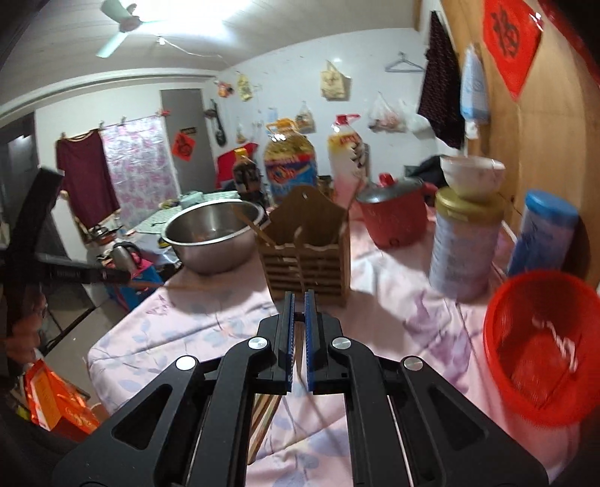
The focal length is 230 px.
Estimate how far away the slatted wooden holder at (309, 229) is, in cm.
38.7
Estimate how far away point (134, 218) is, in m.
2.038
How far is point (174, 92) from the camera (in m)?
2.258
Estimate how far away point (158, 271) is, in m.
1.470
